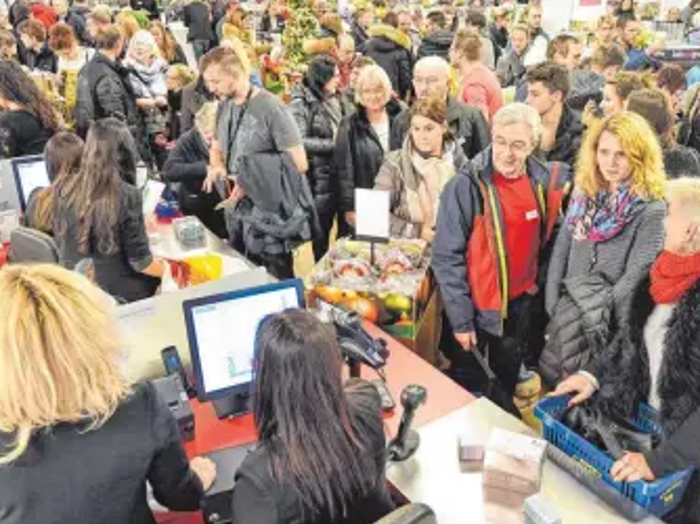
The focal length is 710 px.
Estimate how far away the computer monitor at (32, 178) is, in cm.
413.7
